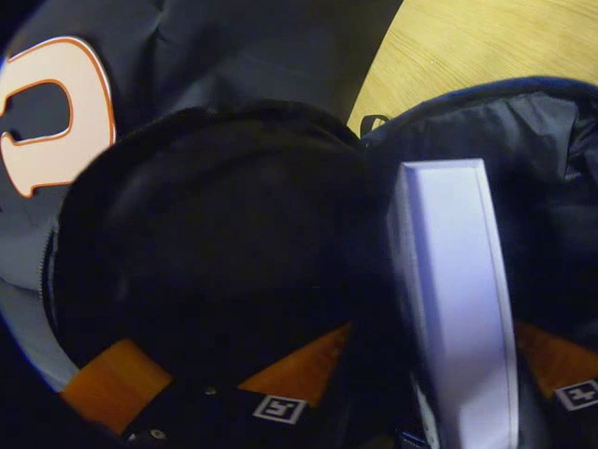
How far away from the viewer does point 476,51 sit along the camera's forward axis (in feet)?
0.664

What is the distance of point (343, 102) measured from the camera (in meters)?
0.454

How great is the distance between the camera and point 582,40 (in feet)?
0.326

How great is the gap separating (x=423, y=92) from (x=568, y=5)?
19.8 cm

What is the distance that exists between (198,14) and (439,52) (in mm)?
290

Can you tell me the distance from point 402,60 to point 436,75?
0.081 meters

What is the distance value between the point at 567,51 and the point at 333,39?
310 millimetres

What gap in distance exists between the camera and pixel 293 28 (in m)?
0.315

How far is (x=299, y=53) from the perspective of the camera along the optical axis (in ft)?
1.152

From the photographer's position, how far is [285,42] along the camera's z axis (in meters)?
0.330

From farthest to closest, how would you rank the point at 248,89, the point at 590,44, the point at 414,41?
the point at 248,89
the point at 414,41
the point at 590,44

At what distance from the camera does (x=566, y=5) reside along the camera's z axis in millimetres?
97

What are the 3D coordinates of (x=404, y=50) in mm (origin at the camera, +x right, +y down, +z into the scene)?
(117, -255, 312)

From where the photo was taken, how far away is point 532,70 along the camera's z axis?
152mm

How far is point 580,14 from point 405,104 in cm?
24.0

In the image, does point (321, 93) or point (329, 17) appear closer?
point (329, 17)

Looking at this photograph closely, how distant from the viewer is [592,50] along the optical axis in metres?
0.095

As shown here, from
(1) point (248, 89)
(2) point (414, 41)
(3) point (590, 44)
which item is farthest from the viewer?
(1) point (248, 89)

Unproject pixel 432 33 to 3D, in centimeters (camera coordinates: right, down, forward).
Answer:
(13.2, -25.2, 25.6)

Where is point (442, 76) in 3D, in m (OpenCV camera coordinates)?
(0.139, -0.179, 0.253)

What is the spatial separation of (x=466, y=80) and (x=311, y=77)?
0.783 feet
